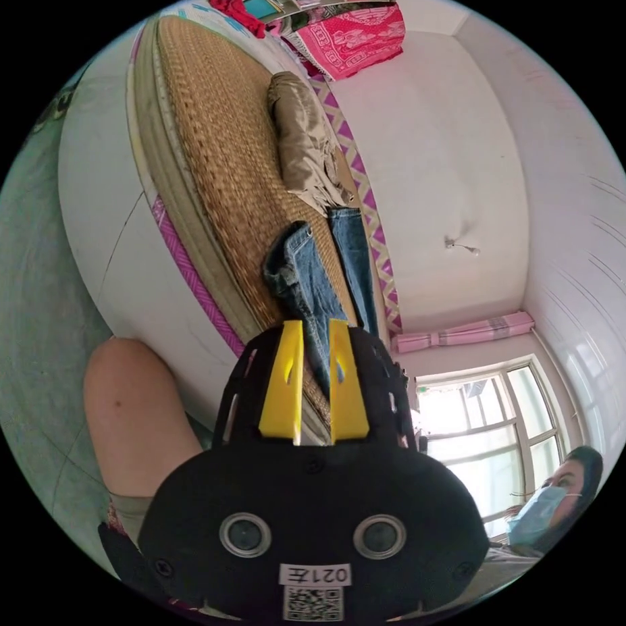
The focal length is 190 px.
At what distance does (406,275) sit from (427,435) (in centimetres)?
215.3

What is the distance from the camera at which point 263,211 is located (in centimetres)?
22.0

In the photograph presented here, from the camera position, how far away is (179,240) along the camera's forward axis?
5.57 inches

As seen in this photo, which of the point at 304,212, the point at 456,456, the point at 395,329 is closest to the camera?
the point at 304,212

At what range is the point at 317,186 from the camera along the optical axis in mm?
392

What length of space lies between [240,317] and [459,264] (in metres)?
2.985

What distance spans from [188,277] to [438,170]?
2.697 m

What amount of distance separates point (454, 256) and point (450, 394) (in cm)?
192.5

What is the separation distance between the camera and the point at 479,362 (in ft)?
6.656

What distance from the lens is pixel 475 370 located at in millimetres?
2032

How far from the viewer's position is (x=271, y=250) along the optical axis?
22.3 cm

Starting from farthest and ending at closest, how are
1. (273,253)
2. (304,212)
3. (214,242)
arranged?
(304,212) → (273,253) → (214,242)

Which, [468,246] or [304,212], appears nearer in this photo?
[304,212]

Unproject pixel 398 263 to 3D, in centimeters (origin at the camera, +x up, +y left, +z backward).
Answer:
(70.1, -117.7, -244.1)

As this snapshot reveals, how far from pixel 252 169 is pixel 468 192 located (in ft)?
8.946

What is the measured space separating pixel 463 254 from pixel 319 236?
2697 mm

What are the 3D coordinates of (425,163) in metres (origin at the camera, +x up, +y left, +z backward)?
(1.770, -1.301, -1.580)

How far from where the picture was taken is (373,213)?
2137 millimetres

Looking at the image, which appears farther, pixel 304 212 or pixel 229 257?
pixel 304 212

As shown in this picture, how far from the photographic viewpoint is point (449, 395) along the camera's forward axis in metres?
2.085

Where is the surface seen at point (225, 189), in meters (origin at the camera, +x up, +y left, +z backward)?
(0.122, 0.087, -0.154)

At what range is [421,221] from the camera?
2029 millimetres

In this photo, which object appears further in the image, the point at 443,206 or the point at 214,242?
the point at 443,206
